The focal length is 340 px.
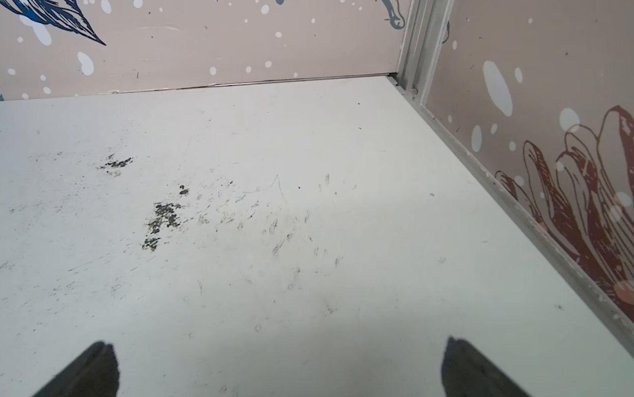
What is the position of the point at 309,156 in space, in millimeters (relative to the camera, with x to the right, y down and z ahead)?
(-10, -41, 336)

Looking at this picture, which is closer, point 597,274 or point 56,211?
point 56,211

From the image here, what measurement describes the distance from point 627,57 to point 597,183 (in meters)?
0.091

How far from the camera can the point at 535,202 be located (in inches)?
14.06

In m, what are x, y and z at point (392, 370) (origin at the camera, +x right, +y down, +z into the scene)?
(0.041, 0.090, 0.206)

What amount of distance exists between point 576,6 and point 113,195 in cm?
41.0

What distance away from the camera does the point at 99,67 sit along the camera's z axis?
1.327 feet

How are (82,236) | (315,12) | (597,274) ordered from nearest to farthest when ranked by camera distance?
(82,236) → (597,274) → (315,12)

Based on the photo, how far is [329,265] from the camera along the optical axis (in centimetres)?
24.9

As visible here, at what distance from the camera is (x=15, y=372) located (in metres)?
0.179

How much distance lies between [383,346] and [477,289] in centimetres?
8.2

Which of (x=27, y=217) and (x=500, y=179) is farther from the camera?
(x=500, y=179)

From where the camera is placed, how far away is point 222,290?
0.227m

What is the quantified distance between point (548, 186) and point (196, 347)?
0.332 m

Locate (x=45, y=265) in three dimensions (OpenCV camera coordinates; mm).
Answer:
(-194, 44, 224)

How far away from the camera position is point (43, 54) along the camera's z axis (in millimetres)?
377

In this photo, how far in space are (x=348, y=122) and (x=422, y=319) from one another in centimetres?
21.9

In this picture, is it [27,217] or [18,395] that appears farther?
[27,217]

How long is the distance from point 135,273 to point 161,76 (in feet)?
1.004

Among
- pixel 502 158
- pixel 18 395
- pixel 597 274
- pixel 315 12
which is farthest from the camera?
pixel 315 12

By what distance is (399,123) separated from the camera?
388 mm

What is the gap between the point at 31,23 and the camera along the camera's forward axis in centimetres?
35.5

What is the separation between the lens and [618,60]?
0.862 ft
